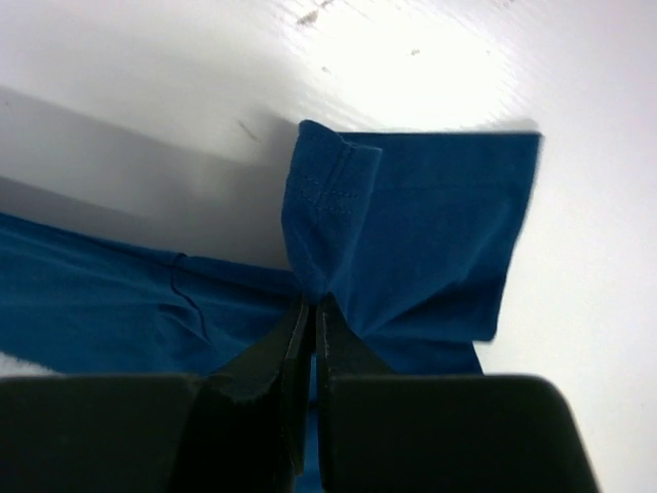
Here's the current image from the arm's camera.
Of the surface at (233, 124) and the surface at (539, 314), which is a longer way from the camera? the surface at (539, 314)
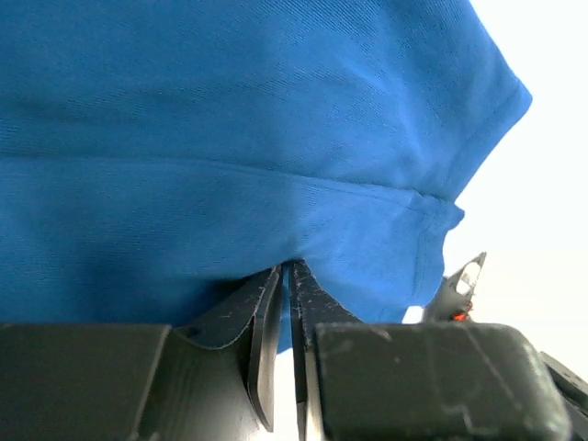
Of the surface at (237, 309) and the surface at (560, 15), which is a longer way from the camera? the surface at (560, 15)
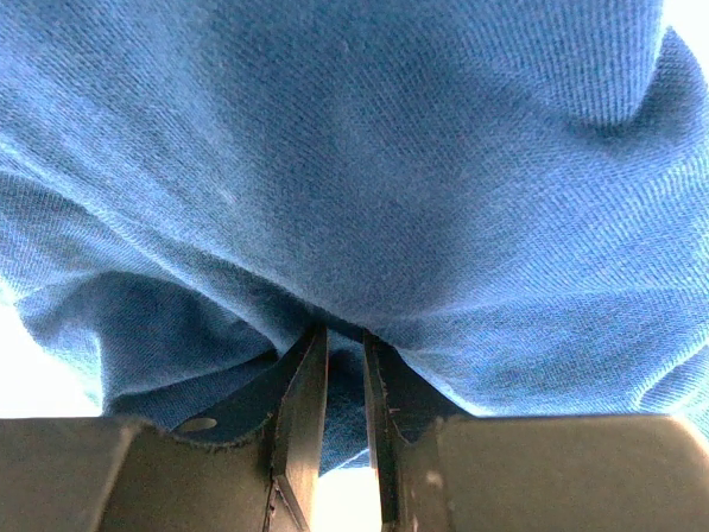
Of the surface at (67, 355) and the surface at (364, 150), which is a longer way from the camera? the surface at (67, 355)
